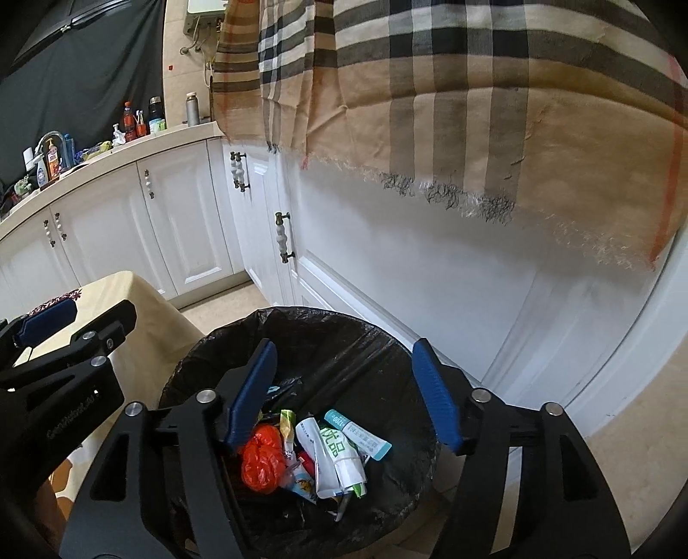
Checking: how far is the point at (204, 140) from the point at (294, 141)? (in meters) Leave out the unit.

0.803

What distance separates the point at (537, 351) from the camera? (in meters) Leave out the unit.

0.189

farther from camera: the point at (224, 478) than the point at (294, 141)?

No.

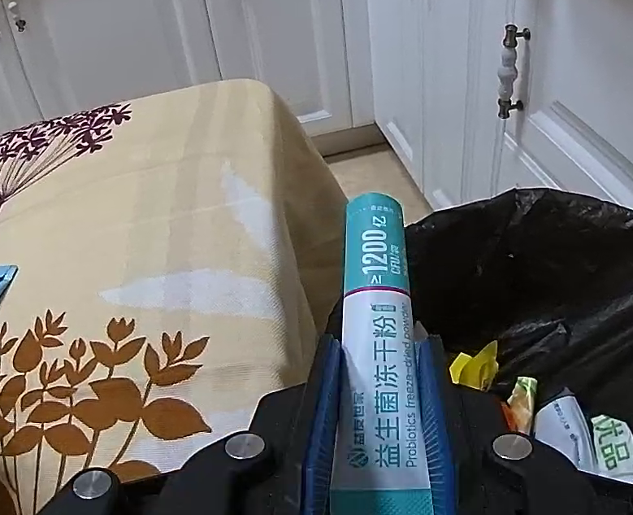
Checking: how far is the point at (149, 304) from the point at (81, 105)? (in meters) Leave out the unit.

1.027

What distance separates the point at (416, 191) from the camera? (in meters) Leave out the unit.

1.122

farther from camera: the point at (81, 105) than the point at (409, 237)?

Yes.

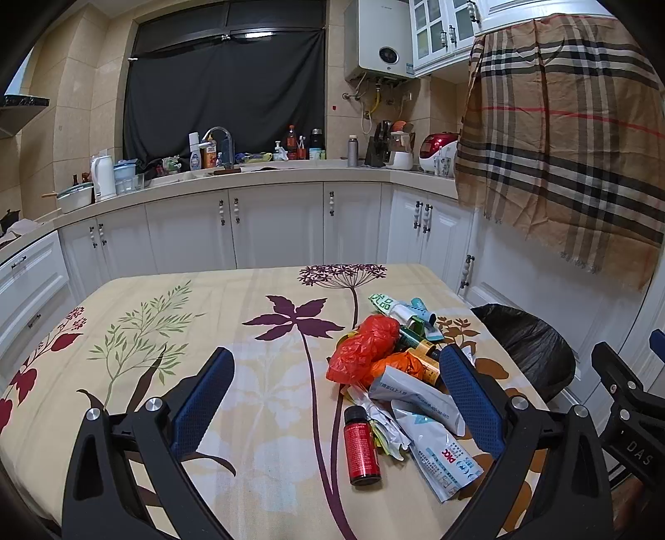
Checking: how far is the point at (160, 191) from the point at (346, 302)? (in meters) Leave out the unit.

1.057

What distance separates the point at (346, 302) from the camera? (in meters) Leave out the unit.

0.395

farther from camera: the point at (368, 470) than the point at (514, 270)?

No.

